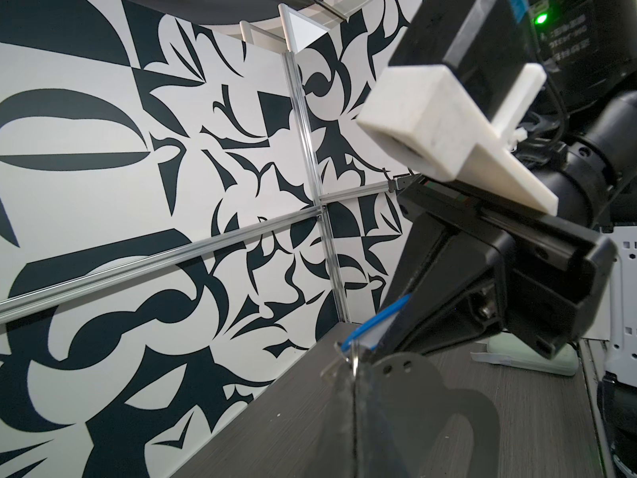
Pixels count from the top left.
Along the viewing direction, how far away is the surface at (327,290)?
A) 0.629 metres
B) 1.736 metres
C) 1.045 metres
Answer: C)
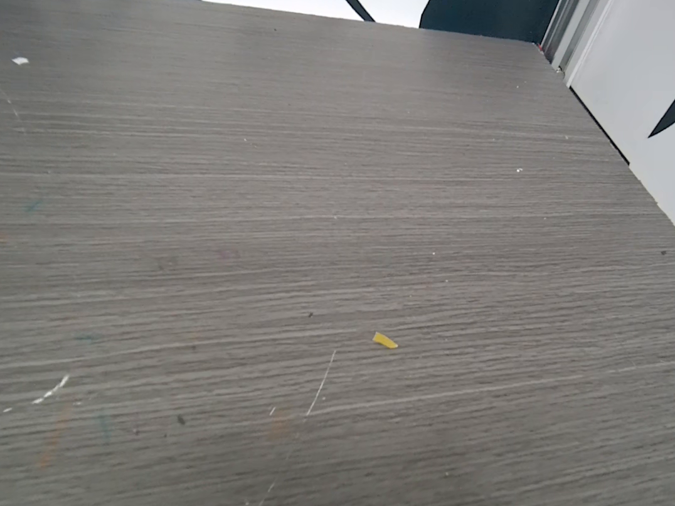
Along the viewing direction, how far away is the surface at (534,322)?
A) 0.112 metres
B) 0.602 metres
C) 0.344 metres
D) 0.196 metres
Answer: D)
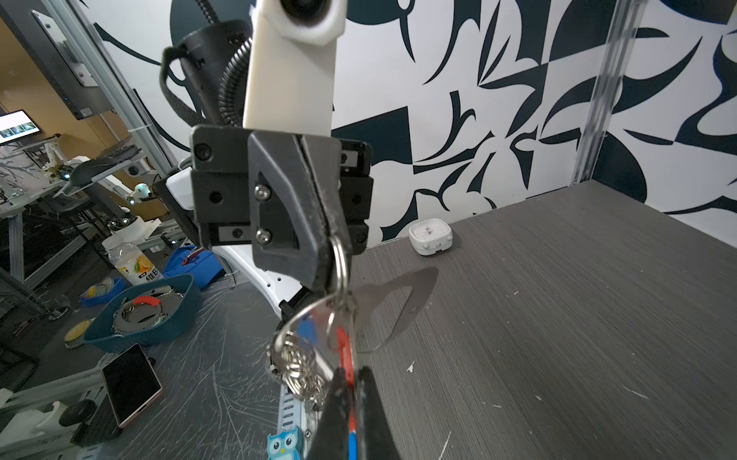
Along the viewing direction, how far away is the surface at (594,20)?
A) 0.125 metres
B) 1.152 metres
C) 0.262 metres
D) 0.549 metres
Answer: D)
